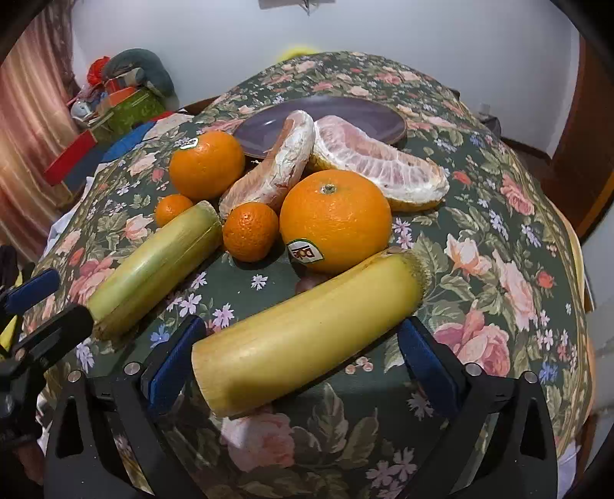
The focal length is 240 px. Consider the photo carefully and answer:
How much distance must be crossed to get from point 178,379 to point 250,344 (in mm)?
35

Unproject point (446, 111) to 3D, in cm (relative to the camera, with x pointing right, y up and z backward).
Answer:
(25.1, 24.4, -29.4)

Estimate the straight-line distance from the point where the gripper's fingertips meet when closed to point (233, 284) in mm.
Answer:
45

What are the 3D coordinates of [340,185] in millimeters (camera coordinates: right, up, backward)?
(21, 35, -115)

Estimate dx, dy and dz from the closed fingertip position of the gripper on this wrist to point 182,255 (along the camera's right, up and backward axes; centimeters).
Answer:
(-7.2, 3.6, -0.2)

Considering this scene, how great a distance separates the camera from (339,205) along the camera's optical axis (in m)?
0.110

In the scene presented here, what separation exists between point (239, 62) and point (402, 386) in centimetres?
161.9

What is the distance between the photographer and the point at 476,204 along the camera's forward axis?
0.511 feet

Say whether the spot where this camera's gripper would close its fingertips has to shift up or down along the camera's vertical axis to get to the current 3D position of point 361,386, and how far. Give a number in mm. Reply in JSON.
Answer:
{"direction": "down", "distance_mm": 22}

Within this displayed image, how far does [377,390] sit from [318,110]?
1.012 feet

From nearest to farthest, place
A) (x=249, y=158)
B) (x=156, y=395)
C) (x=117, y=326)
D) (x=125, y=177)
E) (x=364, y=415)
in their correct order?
(x=156, y=395) < (x=364, y=415) < (x=117, y=326) < (x=249, y=158) < (x=125, y=177)

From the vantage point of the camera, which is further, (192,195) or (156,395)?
(192,195)

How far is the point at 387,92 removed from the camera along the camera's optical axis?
351 mm

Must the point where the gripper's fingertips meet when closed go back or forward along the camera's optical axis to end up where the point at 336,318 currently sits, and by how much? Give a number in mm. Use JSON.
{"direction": "back", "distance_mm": 42}

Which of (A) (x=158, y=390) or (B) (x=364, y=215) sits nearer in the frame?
(A) (x=158, y=390)

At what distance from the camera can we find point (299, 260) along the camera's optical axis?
12.0 cm

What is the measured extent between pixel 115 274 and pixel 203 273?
5.9 centimetres

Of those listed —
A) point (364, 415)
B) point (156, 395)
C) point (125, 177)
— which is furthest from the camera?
point (125, 177)

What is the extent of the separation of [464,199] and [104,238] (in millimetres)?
316

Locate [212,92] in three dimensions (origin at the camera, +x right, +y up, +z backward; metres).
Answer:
(-0.584, 1.079, -1.235)

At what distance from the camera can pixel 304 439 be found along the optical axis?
7.7cm

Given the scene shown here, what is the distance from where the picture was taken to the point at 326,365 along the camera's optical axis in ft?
0.279

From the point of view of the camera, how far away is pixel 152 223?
0.182 meters

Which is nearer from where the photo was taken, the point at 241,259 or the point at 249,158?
the point at 241,259

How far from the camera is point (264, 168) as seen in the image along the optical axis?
0.525ft

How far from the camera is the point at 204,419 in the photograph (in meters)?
0.085

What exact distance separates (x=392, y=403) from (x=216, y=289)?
0.369 feet
